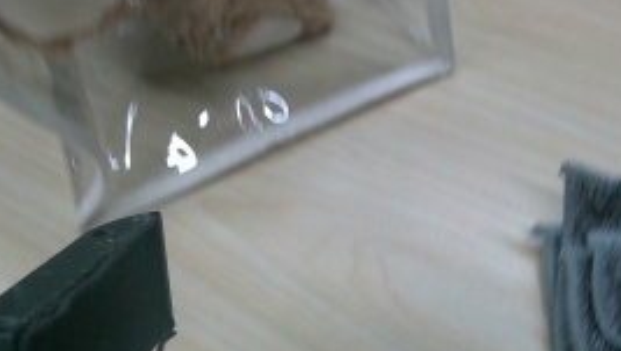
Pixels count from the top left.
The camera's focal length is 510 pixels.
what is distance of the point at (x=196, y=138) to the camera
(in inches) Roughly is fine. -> Approximately 10 in.
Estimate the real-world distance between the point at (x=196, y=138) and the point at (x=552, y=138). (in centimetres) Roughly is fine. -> Approximately 18 cm.
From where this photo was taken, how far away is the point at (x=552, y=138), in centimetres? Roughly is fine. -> Approximately 24 cm.
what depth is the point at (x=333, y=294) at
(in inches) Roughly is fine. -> Approximately 8 in.
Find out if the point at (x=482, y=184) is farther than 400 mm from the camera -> No.
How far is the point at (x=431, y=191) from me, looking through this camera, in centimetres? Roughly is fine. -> Approximately 23 cm.
